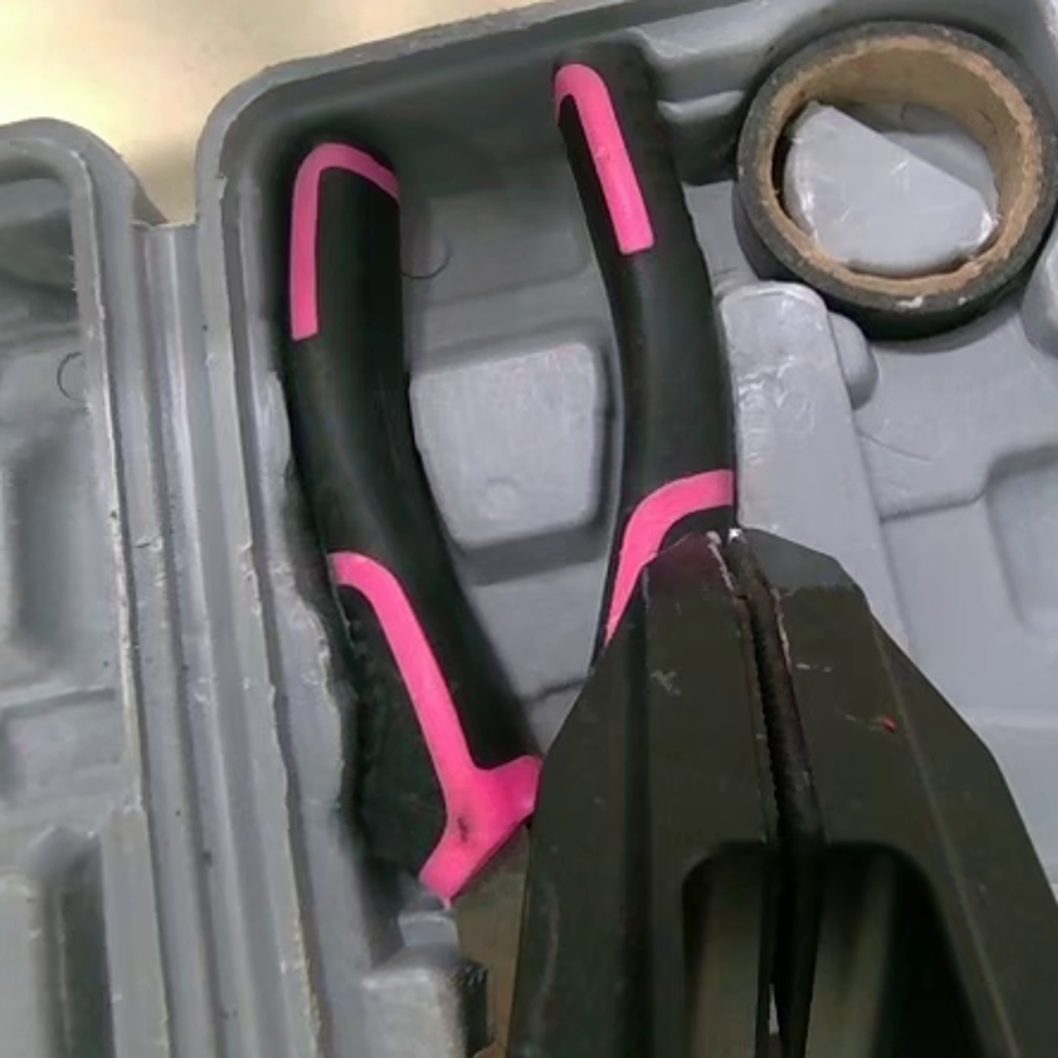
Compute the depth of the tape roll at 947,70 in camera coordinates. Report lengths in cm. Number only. 12.3
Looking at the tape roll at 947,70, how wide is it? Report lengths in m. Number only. 0.041
